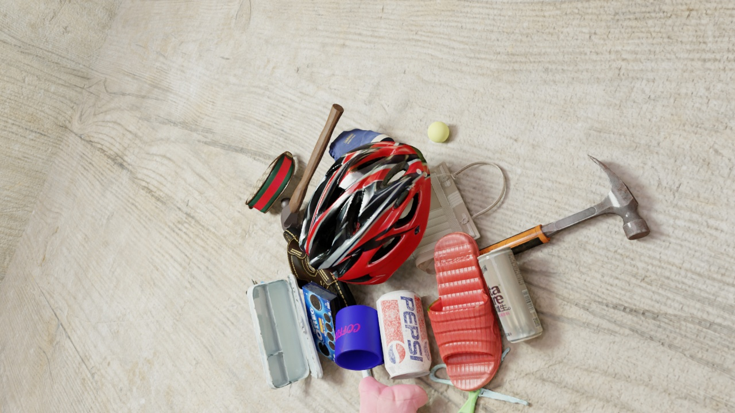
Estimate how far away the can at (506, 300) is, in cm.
78.7
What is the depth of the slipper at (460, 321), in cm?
82.0
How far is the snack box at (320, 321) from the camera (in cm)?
99.1
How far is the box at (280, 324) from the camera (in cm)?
100.9
